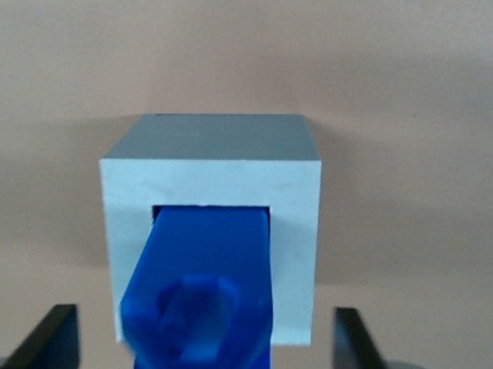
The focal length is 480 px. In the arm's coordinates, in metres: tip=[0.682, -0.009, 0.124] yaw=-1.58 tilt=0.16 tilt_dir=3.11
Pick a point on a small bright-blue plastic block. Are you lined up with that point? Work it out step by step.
Small bright-blue plastic block: at (196, 303)
Going straight down, the gripper lands at: (214, 309)
Gap right in the image ≈ -0.006 m
Gap up in the image ≈ 0.005 m
Image right, in the arm's axes = (cos(yaw), sin(yaw)) = (cos(-1.58), sin(-1.58)) = (-0.009, -1.000)
Image up, in the arm's axes = (-sin(yaw), cos(yaw)) = (1.000, -0.009)
Move = gap right × image right + gap up × image up = -0.006 × (-0.009, -1.000) + 0.005 × (1.000, -0.009) = (0.005, 0.006) m
Goal = tip + move = (0.682, -0.009) + (0.005, 0.006) = (0.687, -0.003) m
Distance to move = √(0.005² + 0.006²) = 0.008 m
Lined up (within 0.02 m)? 0.008 < 0.02, so yes
